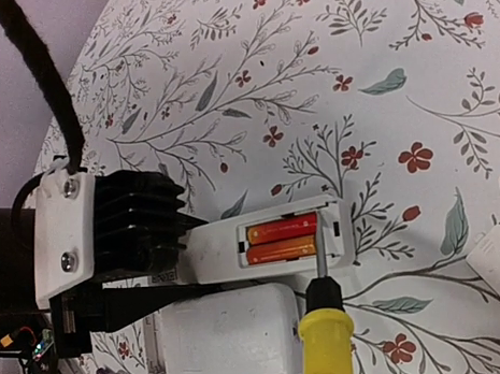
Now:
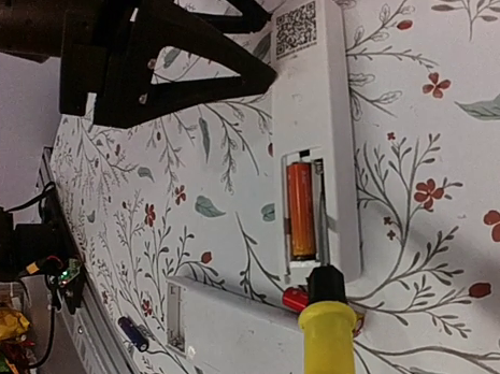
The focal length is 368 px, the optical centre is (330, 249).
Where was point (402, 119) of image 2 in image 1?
[322, 113]
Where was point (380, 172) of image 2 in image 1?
[311, 154]
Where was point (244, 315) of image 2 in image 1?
[216, 302]
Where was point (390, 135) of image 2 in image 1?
[315, 127]
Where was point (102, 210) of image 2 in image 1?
hidden
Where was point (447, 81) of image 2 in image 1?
[350, 77]
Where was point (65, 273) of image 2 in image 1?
[38, 346]
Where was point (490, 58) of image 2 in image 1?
[378, 53]
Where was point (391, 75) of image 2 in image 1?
[309, 86]
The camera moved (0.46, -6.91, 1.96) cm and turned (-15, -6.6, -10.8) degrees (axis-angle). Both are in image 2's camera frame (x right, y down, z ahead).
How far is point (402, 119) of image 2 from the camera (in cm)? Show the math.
Match in image 1: (322, 113)
Lens distortion: too large to triangulate
Depth by eye ≈ 15.8 cm
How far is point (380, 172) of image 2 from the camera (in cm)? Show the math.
Match in image 1: (311, 154)
Lens distortion: small
Without the rotation = (311, 154) rotated by (15, 6.6, 10.8) degrees = (384, 43)
Parallax in y = 43 - 172 = -129 px
Pixels from centre = 43 - 249 = -206 px
Depth = (focal length * move down - pixels from centre * move ahead) / parallax = (368 * (-6.91) - (-206) * 1.96) / (-129) = (-2542.88 - (-403.76)) / (-129) = -2139.12 / (-129) = 16.6 cm
